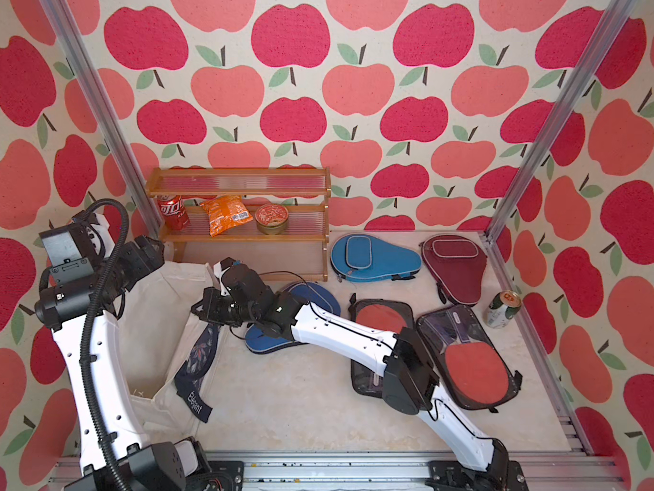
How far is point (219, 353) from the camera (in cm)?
92.9
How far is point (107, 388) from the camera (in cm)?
40.7
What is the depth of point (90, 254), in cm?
52.0
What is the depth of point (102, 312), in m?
0.447
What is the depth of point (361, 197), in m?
1.171
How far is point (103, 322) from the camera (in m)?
0.437
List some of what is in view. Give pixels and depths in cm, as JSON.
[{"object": "orange snack bag", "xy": [225, 213], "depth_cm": 100.6}, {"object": "wooden two-tier shelf", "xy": [290, 205], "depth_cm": 119.6}, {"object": "round gold red tin", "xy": [270, 219], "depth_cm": 100.3}, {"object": "red soda can", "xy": [172, 209], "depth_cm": 95.7}]
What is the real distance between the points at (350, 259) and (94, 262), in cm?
73.6
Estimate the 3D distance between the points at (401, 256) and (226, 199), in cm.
57.5
